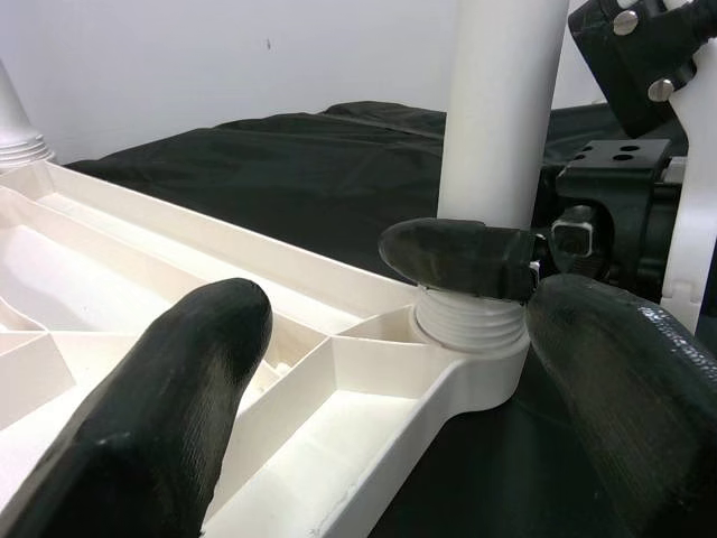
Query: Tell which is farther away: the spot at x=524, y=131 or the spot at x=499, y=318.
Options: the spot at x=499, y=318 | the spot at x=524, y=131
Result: the spot at x=499, y=318
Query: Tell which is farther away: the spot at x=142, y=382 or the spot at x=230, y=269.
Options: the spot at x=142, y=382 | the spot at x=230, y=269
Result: the spot at x=230, y=269
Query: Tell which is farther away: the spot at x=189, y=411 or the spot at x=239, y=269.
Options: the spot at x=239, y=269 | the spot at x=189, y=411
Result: the spot at x=239, y=269
